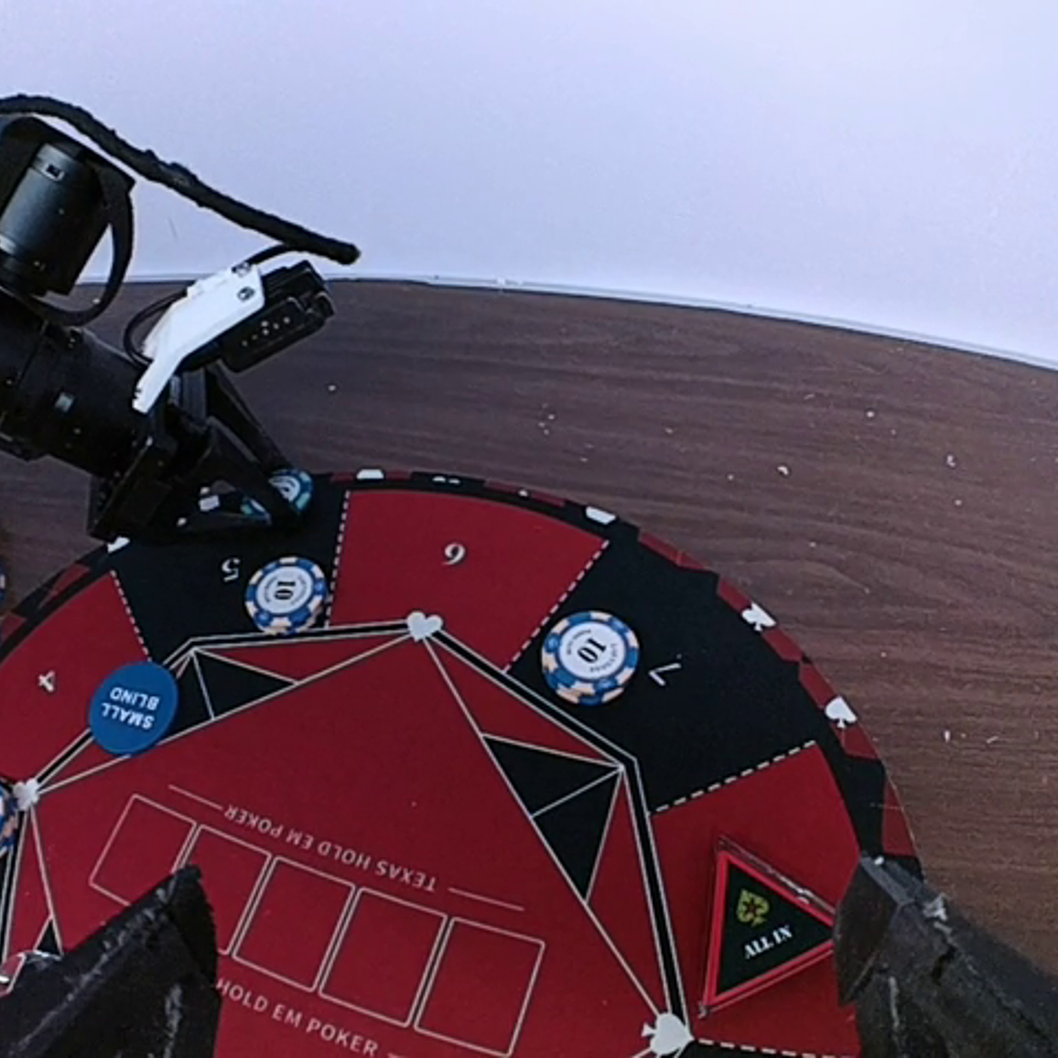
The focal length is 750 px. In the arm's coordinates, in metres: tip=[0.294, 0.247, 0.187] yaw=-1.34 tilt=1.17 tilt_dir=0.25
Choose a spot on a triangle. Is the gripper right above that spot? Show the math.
Triangle: at (541, 776)
Spot straight below the gripper: (559, 1026)
Error right in the image ≈ -0.004 m
Error up in the image ≈ 0.100 m
Image right, in the arm's axes = (cos(yaw), sin(yaw)) = (cos(-1.34), sin(-1.34)) = (0.229, -0.973)
Image up, in the arm's axes = (-sin(yaw), cos(yaw)) = (0.973, 0.229)
Move = error right × image right + error up × image up = -0.004 × (0.229, -0.973) + 0.100 × (0.973, 0.229) = (0.096, 0.027) m
New position = tip + move = (0.294, 0.247) + (0.096, 0.027) = (0.390, 0.274) m
Distance to move = √(0.096² + 0.027²) = 0.100 m
Lined up (within 0.02 m)? 0.100 ≥ 0.02, so no
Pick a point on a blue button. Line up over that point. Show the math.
Blue button: at (135, 704)
Spot straight below the gripper: (559, 1026)
Error right in the image ≈ -0.190 m
Error up in the image ≈ 0.129 m
Image right, in the arm's axes = (cos(yaw), sin(yaw)) = (cos(-1.34), sin(-1.34)) = (0.229, -0.973)
Image up, in the arm's axes = (-sin(yaw), cos(yaw)) = (0.973, 0.229)
Move = error right × image right + error up × image up = -0.190 × (0.229, -0.973) + 0.129 × (0.973, 0.229) = (0.082, 0.214) m
New position = tip + move = (0.294, 0.247) + (0.082, 0.214) = (0.376, 0.461) m
Distance to move = √(0.082² + 0.214²) = 0.229 m
Lined up already (within 0.02 m)? 0.229 ≥ 0.02, so no
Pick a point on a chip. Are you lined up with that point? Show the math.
Chip: at (589, 655)
Spot straight below the gripper: (559, 1026)
Error right in the image ≈ 0.018 m
Error up in the image ≈ 0.150 m
Image right, in the arm's axes = (cos(yaw), sin(yaw)) = (cos(-1.34), sin(-1.34)) = (0.229, -0.973)
Image up, in the arm's axes = (-sin(yaw), cos(yaw)) = (0.973, 0.229)
Move = error right × image right + error up × image up = 0.018 × (0.229, -0.973) + 0.150 × (0.973, 0.229) = (0.150, 0.017) m
New position = tip + move = (0.294, 0.247) + (0.150, 0.017) = (0.444, 0.264) m
Distance to move = √(0.150² + 0.017²) = 0.151 m
Lined up (within 0.02 m)? 0.151 ≥ 0.02, so no
